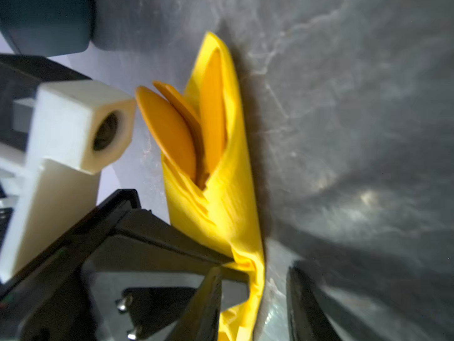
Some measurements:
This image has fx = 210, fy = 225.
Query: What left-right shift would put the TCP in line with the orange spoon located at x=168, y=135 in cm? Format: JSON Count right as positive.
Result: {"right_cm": -4}
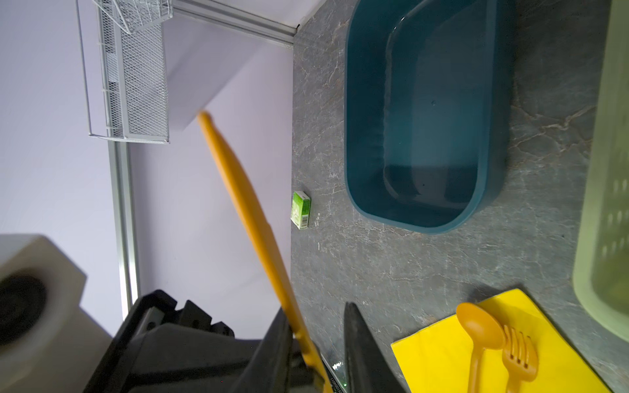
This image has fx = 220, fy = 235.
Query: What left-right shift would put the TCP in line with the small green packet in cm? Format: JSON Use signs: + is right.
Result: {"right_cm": -4}
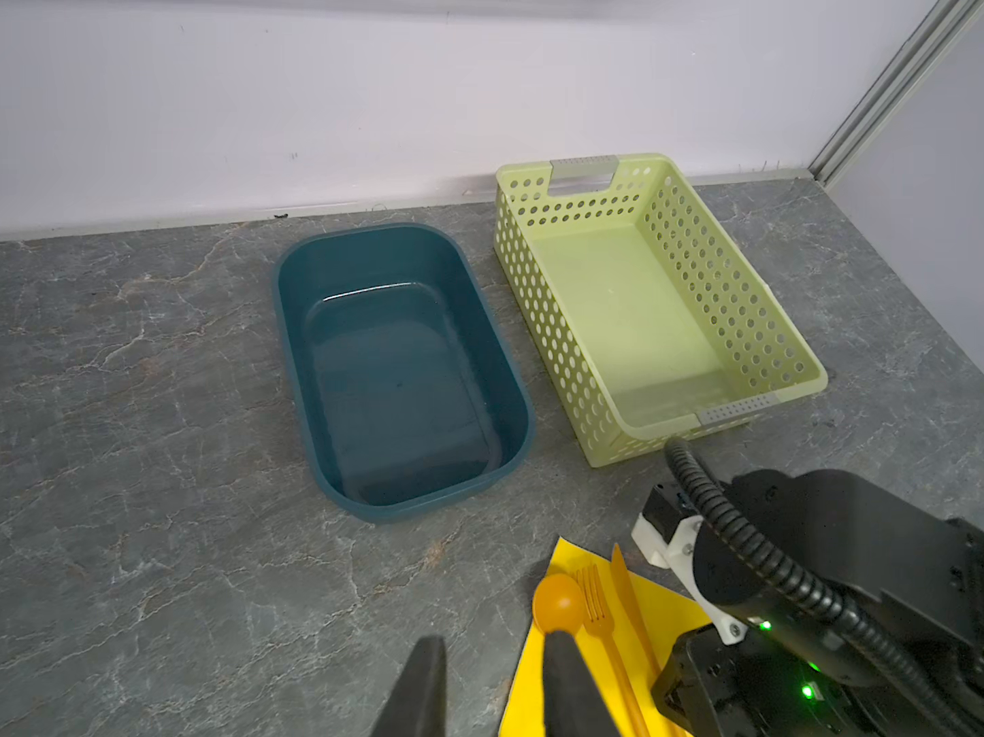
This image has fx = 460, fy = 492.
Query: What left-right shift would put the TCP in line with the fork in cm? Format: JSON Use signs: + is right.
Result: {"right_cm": 8}
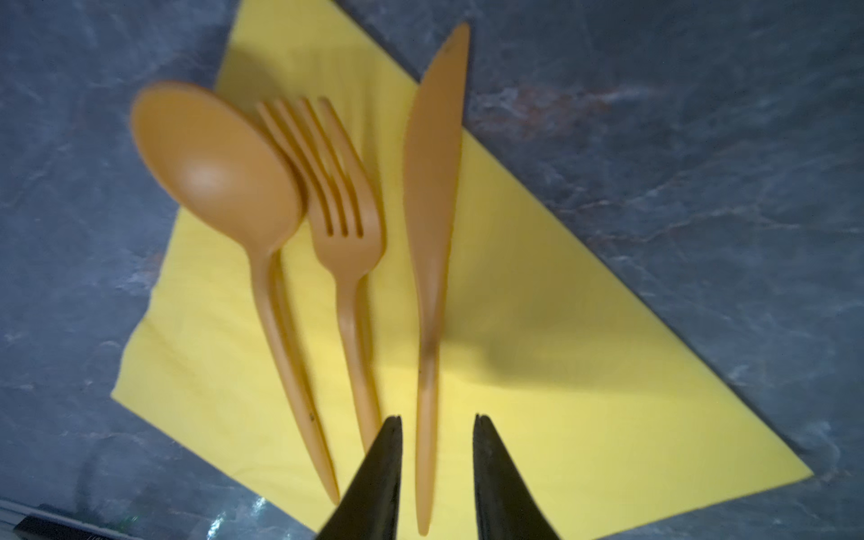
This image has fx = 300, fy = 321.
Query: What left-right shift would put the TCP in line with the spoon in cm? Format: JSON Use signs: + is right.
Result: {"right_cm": -5}
